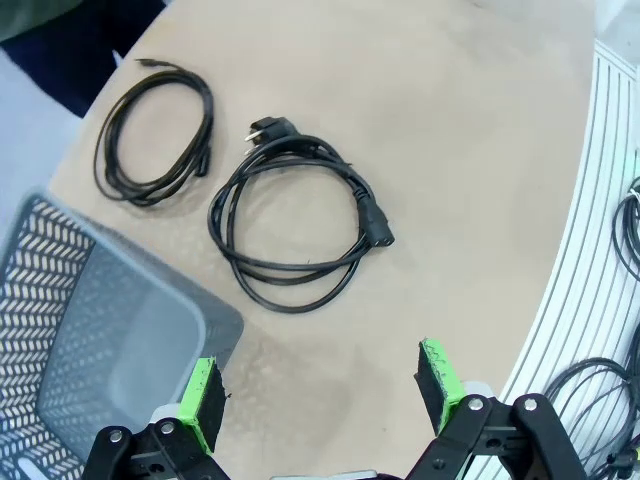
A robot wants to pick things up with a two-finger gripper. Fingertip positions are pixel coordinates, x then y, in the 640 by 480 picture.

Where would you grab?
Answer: [[337, 214], [380, 180]]

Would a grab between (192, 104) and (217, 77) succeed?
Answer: Yes

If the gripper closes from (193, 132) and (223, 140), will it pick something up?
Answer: Yes

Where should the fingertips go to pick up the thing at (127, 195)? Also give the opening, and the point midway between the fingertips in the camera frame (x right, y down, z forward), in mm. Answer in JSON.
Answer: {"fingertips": [[189, 97], [212, 76]], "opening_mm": 36, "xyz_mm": [-146, -199, 368]}

